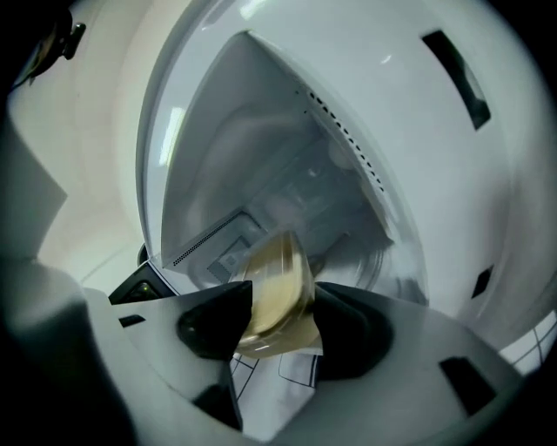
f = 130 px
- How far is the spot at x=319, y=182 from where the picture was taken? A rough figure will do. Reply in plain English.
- Close to 279 mm.
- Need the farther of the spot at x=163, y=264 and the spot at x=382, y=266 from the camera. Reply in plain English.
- The more distant is the spot at x=163, y=264.
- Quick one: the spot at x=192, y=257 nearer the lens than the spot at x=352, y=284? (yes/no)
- no
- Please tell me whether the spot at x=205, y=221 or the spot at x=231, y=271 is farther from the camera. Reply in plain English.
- The farther one is the spot at x=231, y=271.
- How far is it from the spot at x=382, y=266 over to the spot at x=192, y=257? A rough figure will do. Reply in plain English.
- My estimate is 301 mm.
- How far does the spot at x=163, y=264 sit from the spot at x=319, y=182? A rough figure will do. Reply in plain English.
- roughly 340 mm
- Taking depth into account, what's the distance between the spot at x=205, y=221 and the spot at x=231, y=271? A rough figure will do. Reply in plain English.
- I'd say 138 mm.
